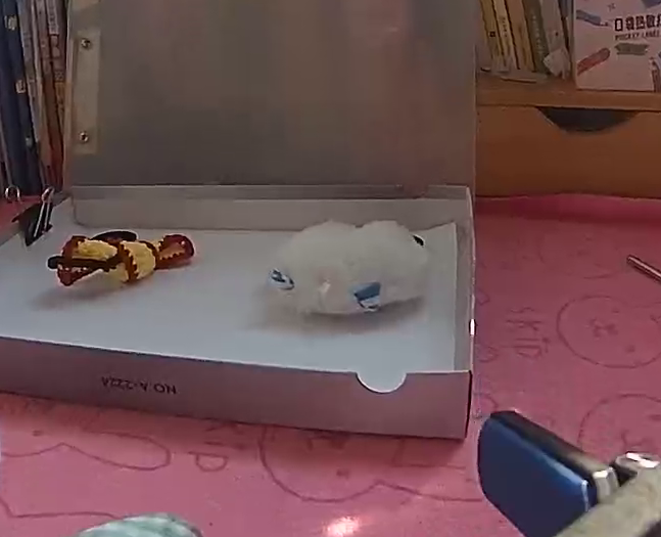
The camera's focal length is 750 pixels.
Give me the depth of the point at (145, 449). 320 millimeters
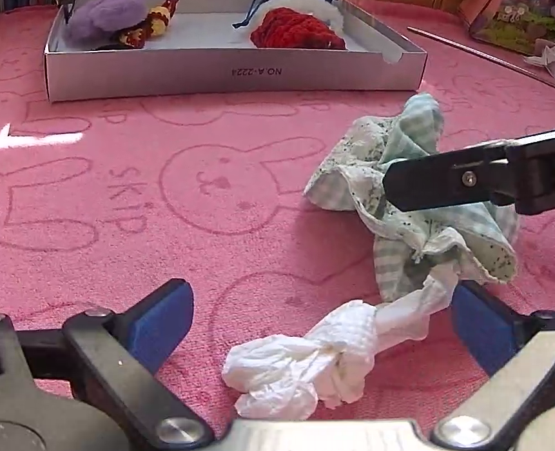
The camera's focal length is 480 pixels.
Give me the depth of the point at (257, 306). 189 millimeters
